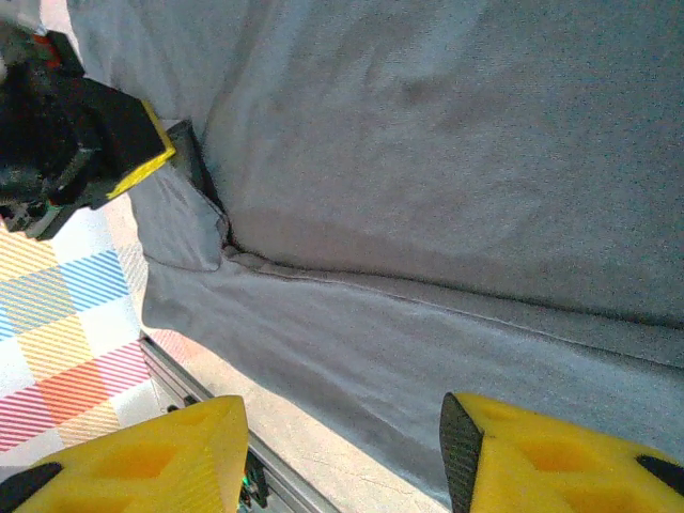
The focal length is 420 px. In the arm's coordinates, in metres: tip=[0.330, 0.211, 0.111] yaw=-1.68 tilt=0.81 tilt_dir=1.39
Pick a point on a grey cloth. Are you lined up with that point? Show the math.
Grey cloth: pixel (409, 155)
Where the gripper would land if it went straight down: (537, 275)
Gap right in the image: about -0.060 m
Gap up in the image: about 0.038 m
Image right, in the arm's axes = (cos(yaw), sin(yaw)) = (cos(-1.68), sin(-1.68)) = (-0.109, -0.994)
Image up, in the arm's axes = (-sin(yaw), cos(yaw)) = (0.994, -0.109)
Move = gap right * image right + gap up * image up = -0.060 * (-0.109, -0.994) + 0.038 * (0.994, -0.109) = (0.044, 0.055) m
New position = tip + move = (0.330, 0.211) + (0.044, 0.055) = (0.374, 0.266) m
Distance to move = sqrt(0.044^2 + 0.055^2) = 0.070 m
Lined up (within 0.02 m)? 0.070 >= 0.02, so no
